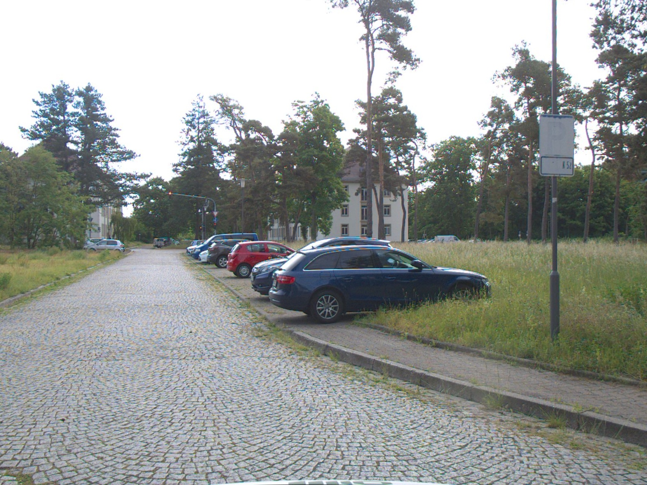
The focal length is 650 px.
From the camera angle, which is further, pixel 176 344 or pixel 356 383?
pixel 176 344

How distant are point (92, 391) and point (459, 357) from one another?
4614 mm

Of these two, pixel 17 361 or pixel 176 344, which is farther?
pixel 176 344

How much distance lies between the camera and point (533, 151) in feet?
241

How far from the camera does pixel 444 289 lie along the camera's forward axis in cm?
1314

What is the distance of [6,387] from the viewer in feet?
23.3

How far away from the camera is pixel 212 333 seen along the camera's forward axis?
11593 millimetres

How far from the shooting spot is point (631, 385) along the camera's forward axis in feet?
22.7

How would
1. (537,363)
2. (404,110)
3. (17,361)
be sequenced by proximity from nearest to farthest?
(537,363)
(17,361)
(404,110)

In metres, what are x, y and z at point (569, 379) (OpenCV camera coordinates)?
(2.72, 1.44, 7.31)

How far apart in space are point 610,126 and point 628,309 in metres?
65.2

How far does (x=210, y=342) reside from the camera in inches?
405

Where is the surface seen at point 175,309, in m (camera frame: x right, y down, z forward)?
(-3.44, 1.49, 15.09)

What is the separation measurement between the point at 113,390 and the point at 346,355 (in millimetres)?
3381

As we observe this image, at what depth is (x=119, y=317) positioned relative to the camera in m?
13.6

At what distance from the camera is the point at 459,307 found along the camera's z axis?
432 inches

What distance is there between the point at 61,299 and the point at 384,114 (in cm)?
5844

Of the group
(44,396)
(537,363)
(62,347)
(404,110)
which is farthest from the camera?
(404,110)

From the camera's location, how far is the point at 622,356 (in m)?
7.46

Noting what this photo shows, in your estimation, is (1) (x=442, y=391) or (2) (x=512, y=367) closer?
(1) (x=442, y=391)

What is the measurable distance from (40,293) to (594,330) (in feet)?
57.8

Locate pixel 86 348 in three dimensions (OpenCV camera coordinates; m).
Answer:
(-3.53, 1.51, 9.64)

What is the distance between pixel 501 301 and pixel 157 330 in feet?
19.5
